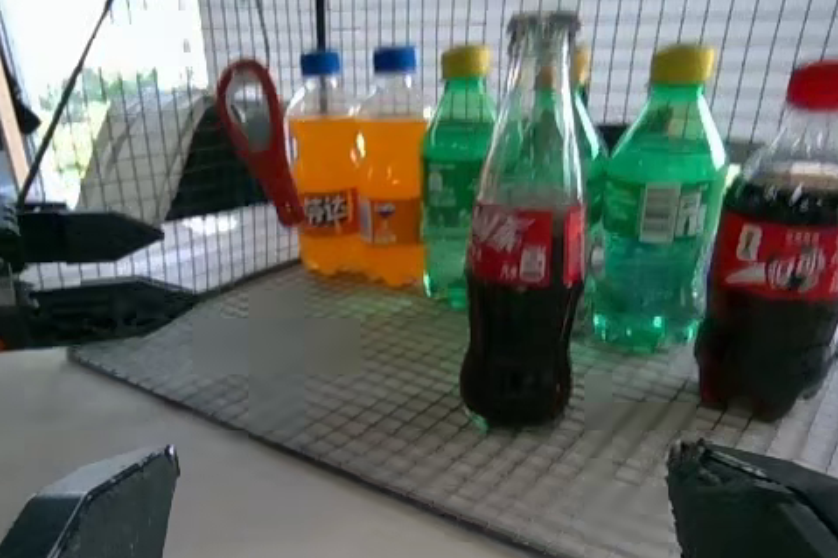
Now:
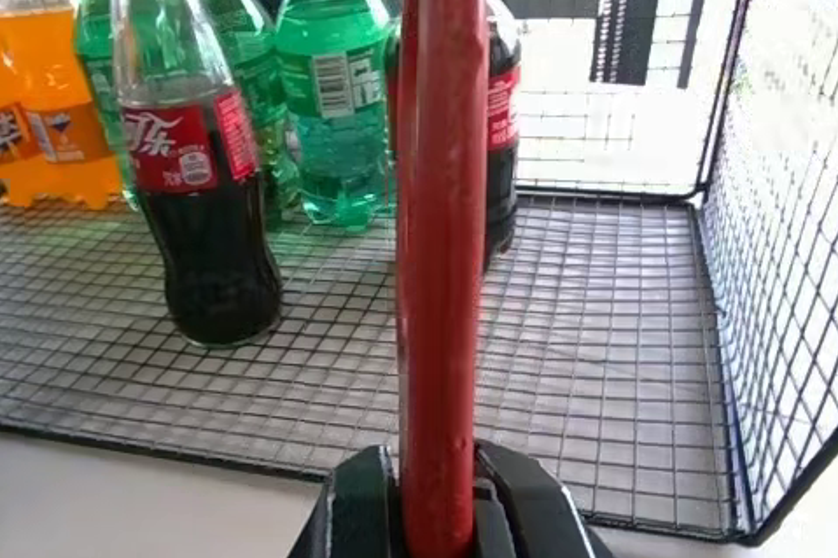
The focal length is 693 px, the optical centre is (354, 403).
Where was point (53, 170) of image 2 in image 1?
[364, 249]
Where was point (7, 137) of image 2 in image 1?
[336, 215]
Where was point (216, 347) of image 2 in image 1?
[496, 431]
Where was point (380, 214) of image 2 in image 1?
[669, 340]
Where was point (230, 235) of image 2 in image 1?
[543, 331]
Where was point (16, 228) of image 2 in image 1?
[322, 291]
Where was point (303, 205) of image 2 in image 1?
[592, 319]
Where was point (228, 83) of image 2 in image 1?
[579, 198]
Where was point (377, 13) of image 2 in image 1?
[715, 155]
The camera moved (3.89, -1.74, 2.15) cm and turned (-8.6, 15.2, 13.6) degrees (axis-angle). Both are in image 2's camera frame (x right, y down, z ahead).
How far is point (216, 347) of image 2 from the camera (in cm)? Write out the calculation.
Same point in image 1: (496, 431)
Lens distortion: small
With the camera's turn undone = (496, 431) rotated by (8.6, -15.2, -13.6) degrees = (302, 315)
Shift in x = 302 - 216 = 86 px
Pixels from centre = 302 - 354 = -52 px
Depth = (focal length * move right - pixels from centre * move ahead) / shift = (693 * 3.89 - (-52) * 2.15) / 86 = (2695.77 - (-111.8)) / 86 = 2807.57 / 86 = 32.6 cm
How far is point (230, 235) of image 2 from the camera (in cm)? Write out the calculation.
Same point in image 1: (543, 331)
Lens distortion: small
With the camera's turn undone = (543, 331) rotated by (8.6, -15.2, -13.6) degrees = (324, 207)
Shift in x = 324 - 230 = 94 px
Pixels from centre = 324 - 354 = -30 px
Depth = (focal length * move right - pixels from centre * move ahead) / shift = (693 * 3.89 - (-30) * 2.15) / 94 = (2695.77 - (-64.5)) / 94 = 2760.27 / 94 = 29.4 cm
